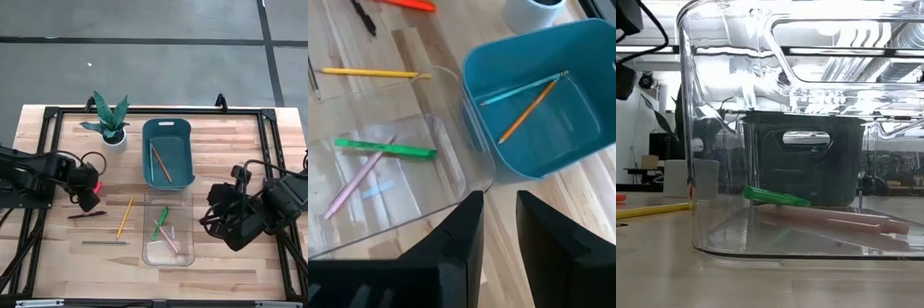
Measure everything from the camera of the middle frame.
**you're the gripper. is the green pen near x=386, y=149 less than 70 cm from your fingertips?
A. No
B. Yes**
B

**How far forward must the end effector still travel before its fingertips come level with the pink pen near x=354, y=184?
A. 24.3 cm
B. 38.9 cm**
A

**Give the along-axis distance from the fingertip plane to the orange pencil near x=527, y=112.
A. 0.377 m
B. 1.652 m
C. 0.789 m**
A

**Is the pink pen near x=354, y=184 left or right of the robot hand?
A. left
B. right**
A

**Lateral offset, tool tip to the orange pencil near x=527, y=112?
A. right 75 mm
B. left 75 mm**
A

